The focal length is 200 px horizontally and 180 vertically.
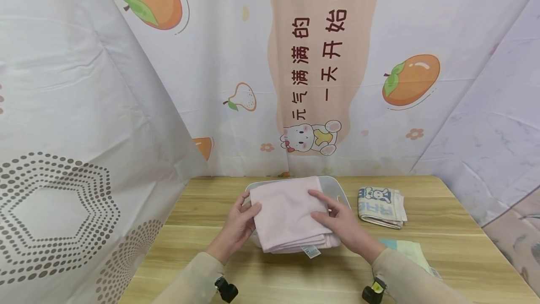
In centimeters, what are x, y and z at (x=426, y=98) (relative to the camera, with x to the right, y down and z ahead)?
(42.6, -16.5, 54.2)

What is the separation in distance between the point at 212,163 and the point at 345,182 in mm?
536

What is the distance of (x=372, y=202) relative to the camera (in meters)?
0.645

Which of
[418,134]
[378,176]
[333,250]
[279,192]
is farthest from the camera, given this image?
[378,176]

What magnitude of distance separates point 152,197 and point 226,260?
37.7 cm

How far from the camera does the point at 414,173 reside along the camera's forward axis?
73.4 centimetres

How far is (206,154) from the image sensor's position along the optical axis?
0.684 meters

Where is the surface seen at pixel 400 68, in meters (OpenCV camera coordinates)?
(0.324, -0.237, 0.498)

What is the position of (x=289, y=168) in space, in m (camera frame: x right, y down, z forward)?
(0.069, 0.071, 0.777)

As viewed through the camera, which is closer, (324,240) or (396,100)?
(324,240)

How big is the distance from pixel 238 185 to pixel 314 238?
0.453 m

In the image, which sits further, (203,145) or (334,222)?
(203,145)

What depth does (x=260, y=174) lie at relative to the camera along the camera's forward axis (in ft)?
2.717

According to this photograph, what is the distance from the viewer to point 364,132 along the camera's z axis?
0.622m

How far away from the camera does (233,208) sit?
0.475m

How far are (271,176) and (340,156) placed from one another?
29.4 cm

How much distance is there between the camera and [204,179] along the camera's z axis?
0.855 meters

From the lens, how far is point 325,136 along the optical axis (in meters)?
0.649

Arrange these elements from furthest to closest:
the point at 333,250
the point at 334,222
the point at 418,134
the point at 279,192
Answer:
1. the point at 418,134
2. the point at 333,250
3. the point at 279,192
4. the point at 334,222

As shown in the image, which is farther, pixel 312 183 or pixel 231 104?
pixel 231 104

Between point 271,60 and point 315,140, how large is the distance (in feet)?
1.044

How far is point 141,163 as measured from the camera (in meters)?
0.589

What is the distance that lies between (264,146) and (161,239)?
47.5cm
